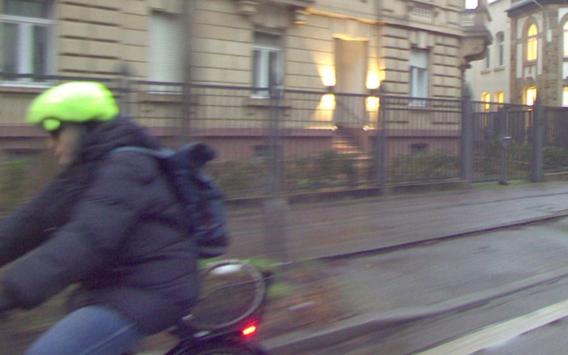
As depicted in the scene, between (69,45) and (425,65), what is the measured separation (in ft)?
39.7

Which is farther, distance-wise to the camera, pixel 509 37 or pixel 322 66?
pixel 509 37

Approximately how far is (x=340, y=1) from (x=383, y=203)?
959cm

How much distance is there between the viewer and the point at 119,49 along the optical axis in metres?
14.3

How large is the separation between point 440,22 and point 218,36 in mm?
8807

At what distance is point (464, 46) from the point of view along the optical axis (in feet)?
70.1

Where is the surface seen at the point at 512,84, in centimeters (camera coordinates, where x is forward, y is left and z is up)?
(3295, -1336, 515)

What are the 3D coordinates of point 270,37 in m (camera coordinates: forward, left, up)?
(17.22, 0.37, 3.96)

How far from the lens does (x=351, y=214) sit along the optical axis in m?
9.40

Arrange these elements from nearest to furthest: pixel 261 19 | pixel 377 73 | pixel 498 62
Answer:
pixel 261 19 < pixel 377 73 < pixel 498 62

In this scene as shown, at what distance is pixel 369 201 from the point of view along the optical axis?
10590 millimetres

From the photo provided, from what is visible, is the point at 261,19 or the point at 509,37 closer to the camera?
the point at 261,19

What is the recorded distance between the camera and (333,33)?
59.1ft

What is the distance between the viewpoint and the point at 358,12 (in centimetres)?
1831

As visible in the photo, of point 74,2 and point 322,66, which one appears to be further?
point 322,66

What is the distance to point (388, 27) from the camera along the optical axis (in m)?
19.1

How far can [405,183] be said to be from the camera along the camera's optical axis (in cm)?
1197

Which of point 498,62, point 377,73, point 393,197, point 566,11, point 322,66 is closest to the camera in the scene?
point 393,197

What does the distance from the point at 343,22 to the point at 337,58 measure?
2.33 m

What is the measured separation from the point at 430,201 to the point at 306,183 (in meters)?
2.32

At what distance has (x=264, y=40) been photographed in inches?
672

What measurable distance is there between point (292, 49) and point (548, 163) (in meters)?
7.86

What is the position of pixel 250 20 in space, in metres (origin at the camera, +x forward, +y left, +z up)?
(16.39, 0.91, 4.21)
